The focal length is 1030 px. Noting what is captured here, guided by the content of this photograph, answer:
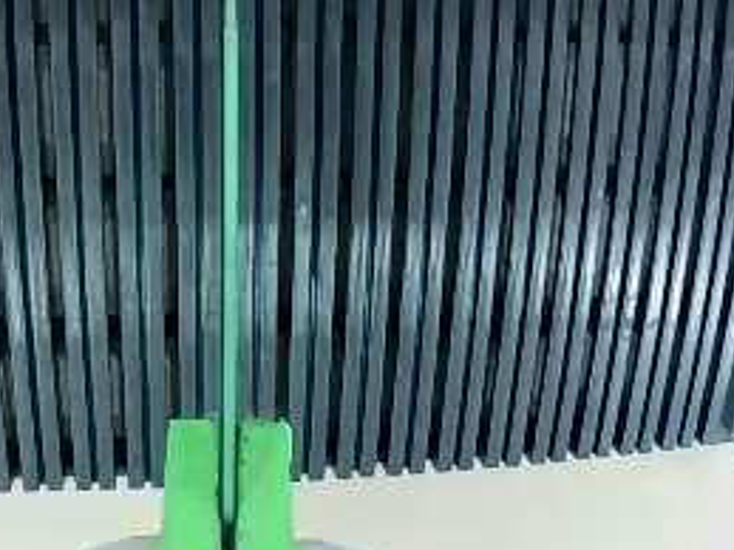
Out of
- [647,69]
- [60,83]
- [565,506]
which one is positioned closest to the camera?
[60,83]

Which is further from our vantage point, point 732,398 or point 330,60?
point 732,398

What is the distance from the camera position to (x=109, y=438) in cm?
28.7

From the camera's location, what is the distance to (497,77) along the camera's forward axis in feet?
0.88

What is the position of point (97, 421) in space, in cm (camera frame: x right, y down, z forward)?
(-7.7, 4.3, 28.6)

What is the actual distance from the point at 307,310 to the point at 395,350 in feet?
0.10

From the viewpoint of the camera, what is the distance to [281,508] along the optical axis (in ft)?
0.45

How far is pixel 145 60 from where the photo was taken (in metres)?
0.25

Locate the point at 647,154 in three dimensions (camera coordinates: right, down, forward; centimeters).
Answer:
(8.3, -3.4, 28.8)

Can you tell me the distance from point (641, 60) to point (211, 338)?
0.15 metres

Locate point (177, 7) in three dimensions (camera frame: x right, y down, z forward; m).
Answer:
(-0.047, -0.068, 0.246)

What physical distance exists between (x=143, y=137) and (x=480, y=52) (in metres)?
0.09

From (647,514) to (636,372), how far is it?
0.08 m

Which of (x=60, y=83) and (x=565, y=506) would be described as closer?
(x=60, y=83)

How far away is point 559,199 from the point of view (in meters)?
0.29

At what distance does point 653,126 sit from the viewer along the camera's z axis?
0.29 meters

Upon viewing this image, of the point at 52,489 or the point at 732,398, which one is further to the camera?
the point at 732,398

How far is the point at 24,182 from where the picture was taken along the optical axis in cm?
25.7

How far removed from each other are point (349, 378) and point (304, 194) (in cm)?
5.9

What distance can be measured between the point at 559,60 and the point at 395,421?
0.12 metres

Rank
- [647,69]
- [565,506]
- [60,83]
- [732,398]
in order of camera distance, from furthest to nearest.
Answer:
[565,506], [732,398], [647,69], [60,83]

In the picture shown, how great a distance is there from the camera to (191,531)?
5.12 inches

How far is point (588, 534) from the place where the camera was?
1.203 ft
